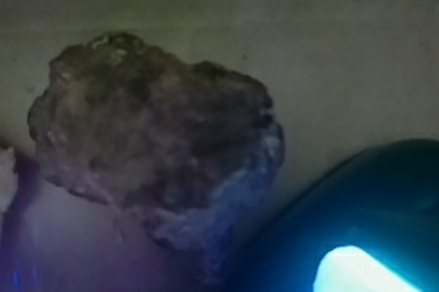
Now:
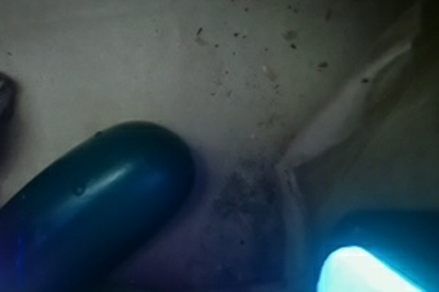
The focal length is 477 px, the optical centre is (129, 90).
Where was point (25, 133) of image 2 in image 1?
hidden
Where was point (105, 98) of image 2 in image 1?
[359, 120]
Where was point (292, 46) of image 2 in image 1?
out of view
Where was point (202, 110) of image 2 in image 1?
out of view
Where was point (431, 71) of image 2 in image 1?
out of view
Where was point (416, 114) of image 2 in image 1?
out of view
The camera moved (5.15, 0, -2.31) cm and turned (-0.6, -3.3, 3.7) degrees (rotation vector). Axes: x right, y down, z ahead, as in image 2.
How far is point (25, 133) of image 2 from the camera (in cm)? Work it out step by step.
In image 1: hidden, so can't triangulate
Depth by eye ~ 10.6 cm
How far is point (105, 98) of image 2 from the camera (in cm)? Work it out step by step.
In image 1: (359, 120)
Lens distortion: small
Without the rotation = (359, 120) rotated by (0.6, 3.3, -3.7) degrees = (395, 100)
Disparity in x = 395 - 105 = 290 px
Pixels from centre = 395 - 129 = 266 px
Depth = (focal length * move right - pixels from centre * move ahead) / disparity = (477 * 5.15 - 266 * (-2.31)) / 290 = (2456.55 - (-614.46)) / 290 = 3071.01 / 290 = 10.6 cm
